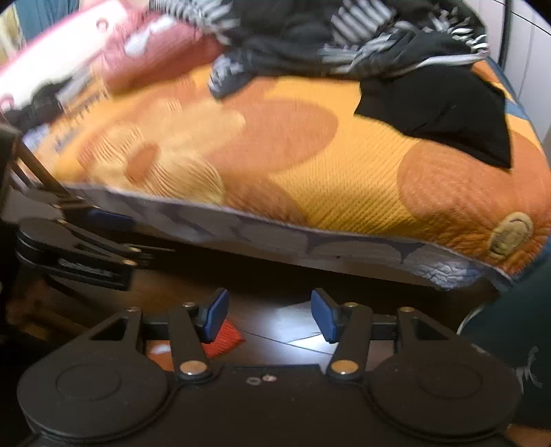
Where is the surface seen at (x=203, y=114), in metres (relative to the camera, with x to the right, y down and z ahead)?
(-0.110, -0.196, 0.377)

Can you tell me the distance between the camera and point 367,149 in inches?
10.67

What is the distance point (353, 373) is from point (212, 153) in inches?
12.55

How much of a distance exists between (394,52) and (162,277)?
0.782 metres

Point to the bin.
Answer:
(517, 327)

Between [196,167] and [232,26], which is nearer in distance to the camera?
[196,167]

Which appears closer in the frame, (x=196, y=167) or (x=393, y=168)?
(x=393, y=168)

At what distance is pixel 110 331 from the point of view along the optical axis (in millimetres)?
73

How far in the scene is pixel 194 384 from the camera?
0.051 meters

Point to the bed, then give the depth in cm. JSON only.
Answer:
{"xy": [327, 155], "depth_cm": 28.0}

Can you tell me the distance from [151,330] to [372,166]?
0.857 feet

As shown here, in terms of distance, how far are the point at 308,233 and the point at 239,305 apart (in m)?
0.373

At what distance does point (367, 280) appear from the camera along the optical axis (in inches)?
22.81

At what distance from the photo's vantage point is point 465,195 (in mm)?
219

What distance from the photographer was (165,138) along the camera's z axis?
373 mm

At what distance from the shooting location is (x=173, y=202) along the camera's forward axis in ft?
1.166

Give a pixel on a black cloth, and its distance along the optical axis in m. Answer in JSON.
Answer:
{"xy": [441, 107], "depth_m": 0.233}

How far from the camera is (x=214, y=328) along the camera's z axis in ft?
0.342

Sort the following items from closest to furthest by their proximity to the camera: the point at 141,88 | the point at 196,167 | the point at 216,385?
the point at 216,385 < the point at 196,167 < the point at 141,88

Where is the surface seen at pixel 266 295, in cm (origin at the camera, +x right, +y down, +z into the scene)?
(-1.2, 15.0, 61.9)
